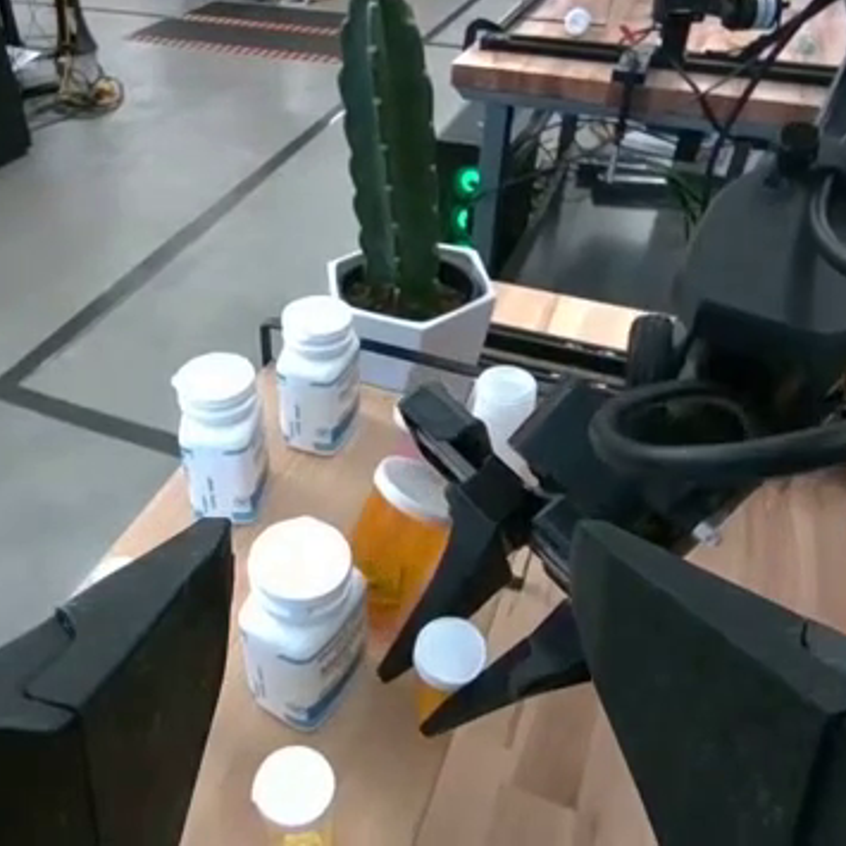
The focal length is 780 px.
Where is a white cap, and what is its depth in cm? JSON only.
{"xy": [291, 782], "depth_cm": 25.3}
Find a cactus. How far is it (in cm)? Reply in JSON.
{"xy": [382, 79], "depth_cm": 52.8}
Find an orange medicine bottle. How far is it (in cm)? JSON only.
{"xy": [399, 539], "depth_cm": 34.5}
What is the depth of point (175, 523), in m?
0.425
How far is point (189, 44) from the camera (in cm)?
470.8
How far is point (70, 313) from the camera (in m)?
2.426
